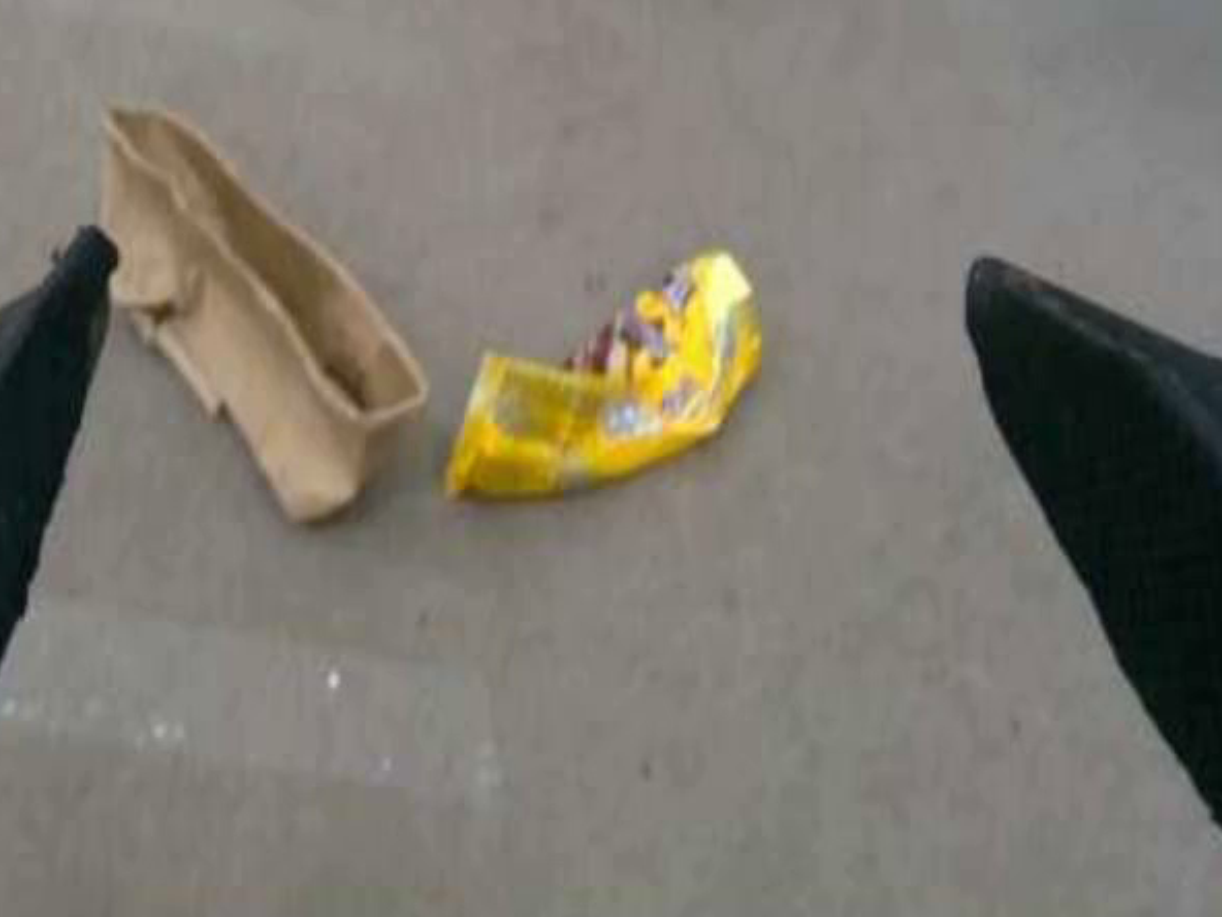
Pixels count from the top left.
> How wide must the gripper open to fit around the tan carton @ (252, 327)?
93 mm
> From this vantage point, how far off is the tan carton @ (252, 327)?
489 mm
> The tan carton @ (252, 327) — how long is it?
204 mm
